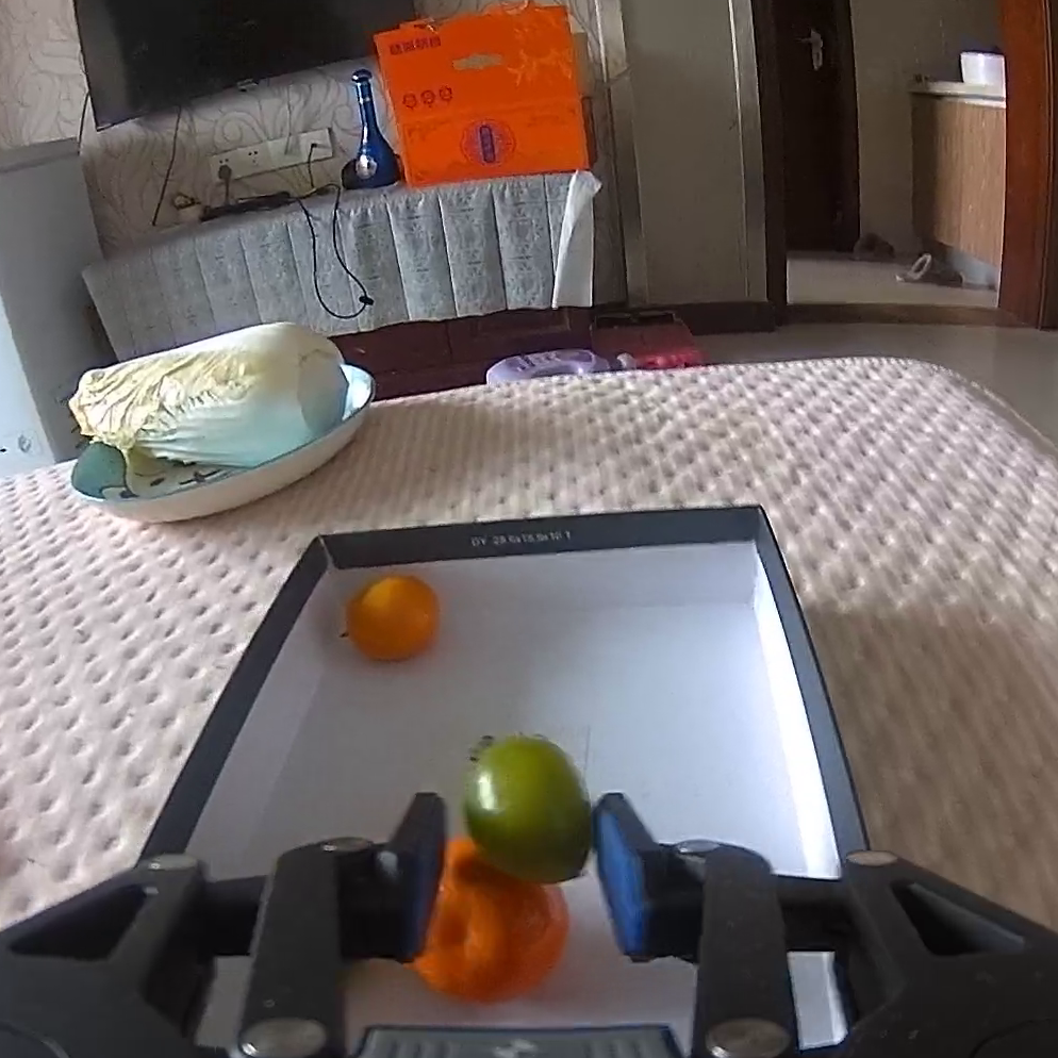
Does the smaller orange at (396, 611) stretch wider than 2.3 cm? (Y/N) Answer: Y
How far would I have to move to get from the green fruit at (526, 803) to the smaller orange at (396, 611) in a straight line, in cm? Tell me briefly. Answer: 15.4 cm
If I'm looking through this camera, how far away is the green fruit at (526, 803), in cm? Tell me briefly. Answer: Roughly 13.6 cm.
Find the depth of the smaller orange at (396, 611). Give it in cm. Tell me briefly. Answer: About 27.9 cm.
